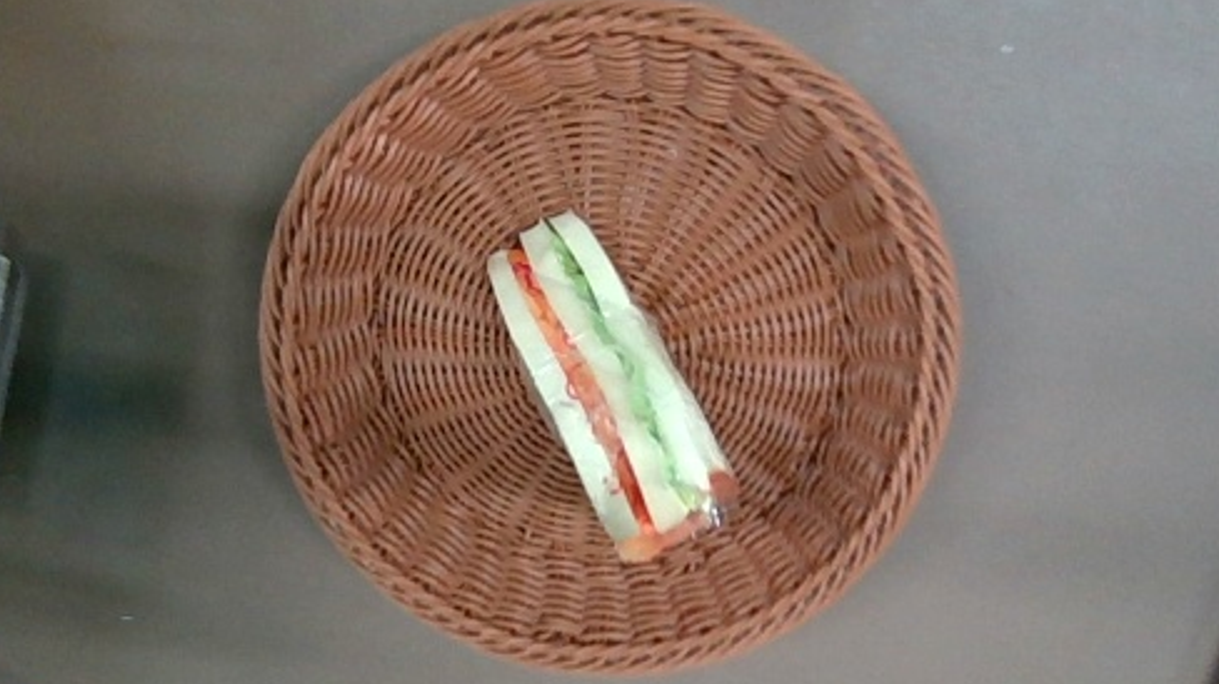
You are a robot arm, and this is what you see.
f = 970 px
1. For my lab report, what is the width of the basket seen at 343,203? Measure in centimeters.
Roughly 29.3 cm.
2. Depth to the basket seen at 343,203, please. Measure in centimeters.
Roughly 40.3 cm.
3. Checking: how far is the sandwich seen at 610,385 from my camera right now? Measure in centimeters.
Roughly 37.9 cm.
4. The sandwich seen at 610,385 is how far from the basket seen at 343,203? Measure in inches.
Roughly 5.4 in.
